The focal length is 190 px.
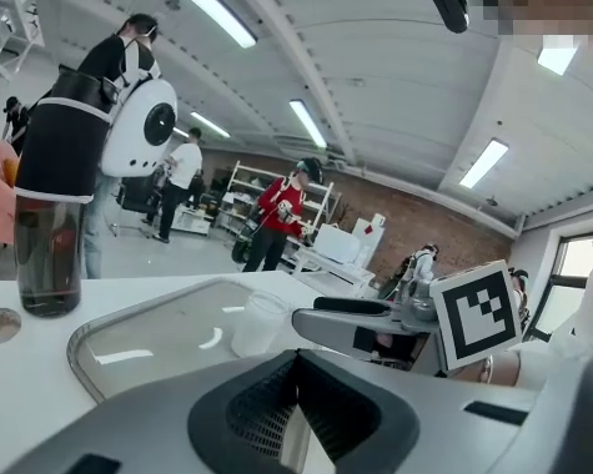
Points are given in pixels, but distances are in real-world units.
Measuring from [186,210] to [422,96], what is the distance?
4099 millimetres

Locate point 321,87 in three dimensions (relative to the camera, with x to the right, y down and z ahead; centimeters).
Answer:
(33.9, -208.0, 229.1)

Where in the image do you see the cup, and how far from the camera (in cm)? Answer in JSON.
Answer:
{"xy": [259, 318], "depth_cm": 21.7}

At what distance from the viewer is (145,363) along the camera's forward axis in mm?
143

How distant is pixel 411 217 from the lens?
364.9 centimetres

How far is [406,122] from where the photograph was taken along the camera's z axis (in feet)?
7.67

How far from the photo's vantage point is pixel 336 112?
282.3 cm

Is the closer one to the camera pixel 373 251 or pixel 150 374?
pixel 150 374

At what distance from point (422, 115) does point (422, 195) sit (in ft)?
5.93

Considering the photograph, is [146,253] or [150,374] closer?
[150,374]

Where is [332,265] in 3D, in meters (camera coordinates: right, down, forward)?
(0.291, 0.224, 1.489)

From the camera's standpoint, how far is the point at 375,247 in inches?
134.47

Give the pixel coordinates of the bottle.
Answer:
(50, 227)

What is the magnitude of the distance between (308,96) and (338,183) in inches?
82.79

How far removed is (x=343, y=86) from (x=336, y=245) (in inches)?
88.80

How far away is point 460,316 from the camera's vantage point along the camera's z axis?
101mm

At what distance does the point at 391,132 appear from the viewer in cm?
274.2

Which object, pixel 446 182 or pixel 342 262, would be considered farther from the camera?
pixel 446 182

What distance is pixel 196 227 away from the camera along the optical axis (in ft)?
11.83
